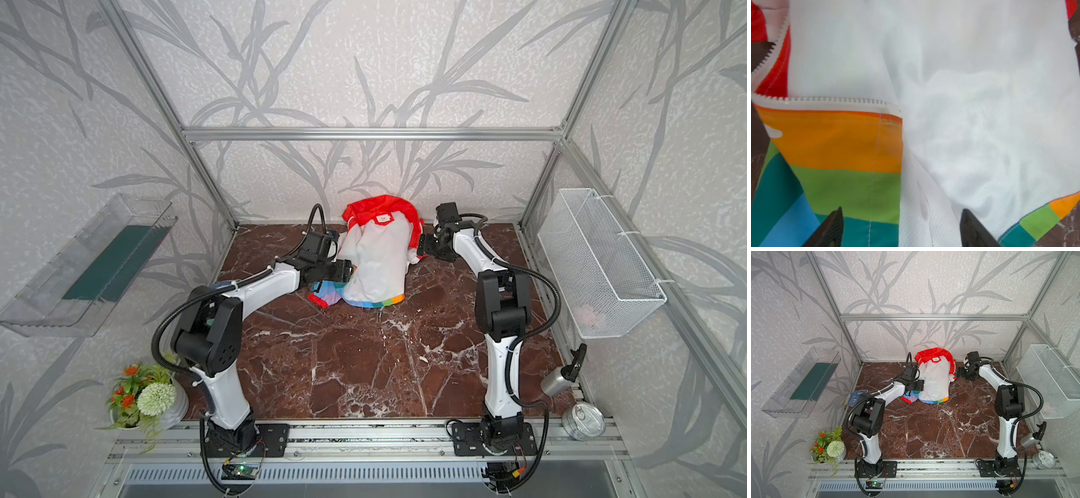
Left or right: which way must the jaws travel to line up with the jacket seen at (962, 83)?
Right
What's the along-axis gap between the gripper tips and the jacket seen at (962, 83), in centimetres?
~8.5 cm
